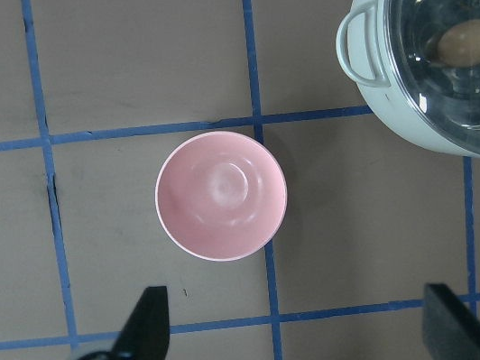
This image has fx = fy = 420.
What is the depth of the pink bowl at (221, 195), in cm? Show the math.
Real span ≈ 13.3 cm
Edge pixels: (163, 167), (280, 225)
Span in the image = √((280 − 163)² + (225 − 167)²) = 131 px
Distance = focal length × real span ÷ span in the image = 420 × 13.3 ÷ 131 = 42.6 cm
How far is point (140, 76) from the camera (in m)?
0.46
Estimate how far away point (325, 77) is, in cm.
47.0
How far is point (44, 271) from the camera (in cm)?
48.2
